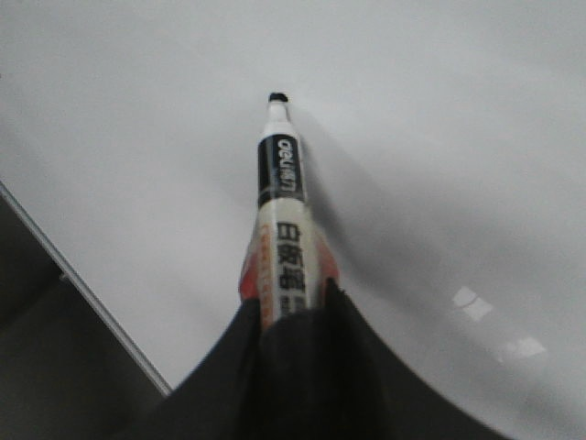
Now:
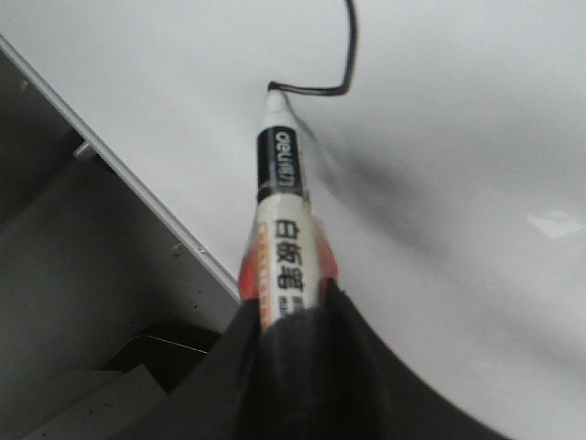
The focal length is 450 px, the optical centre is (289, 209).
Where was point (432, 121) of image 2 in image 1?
hidden
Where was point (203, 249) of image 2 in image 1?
hidden
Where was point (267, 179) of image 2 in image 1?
moved
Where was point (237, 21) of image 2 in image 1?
[217, 258]
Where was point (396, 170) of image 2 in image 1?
hidden
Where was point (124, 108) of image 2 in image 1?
[125, 286]
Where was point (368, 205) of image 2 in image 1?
hidden
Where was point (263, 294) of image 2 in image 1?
moved
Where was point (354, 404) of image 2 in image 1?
on the gripper
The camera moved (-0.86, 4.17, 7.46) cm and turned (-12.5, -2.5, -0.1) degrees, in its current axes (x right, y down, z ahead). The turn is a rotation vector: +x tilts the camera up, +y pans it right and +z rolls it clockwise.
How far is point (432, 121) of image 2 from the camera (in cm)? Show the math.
Same point in image 1: hidden, so can't triangulate
Depth by eye ≈ 12.9 cm
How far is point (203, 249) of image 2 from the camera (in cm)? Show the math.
Same point in image 1: hidden, so can't triangulate
Depth by eye ≈ 29.7 cm
